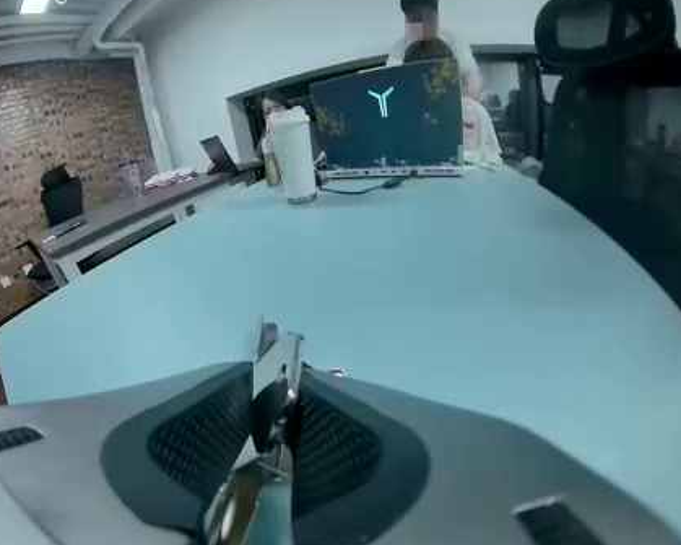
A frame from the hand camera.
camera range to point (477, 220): 327 mm.
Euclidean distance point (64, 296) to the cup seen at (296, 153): 470 mm.
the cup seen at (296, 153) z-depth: 411 mm.
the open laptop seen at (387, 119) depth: 484 mm.
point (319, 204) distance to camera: 450 mm.
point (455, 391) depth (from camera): 142 mm.
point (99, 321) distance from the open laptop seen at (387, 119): 621 mm.
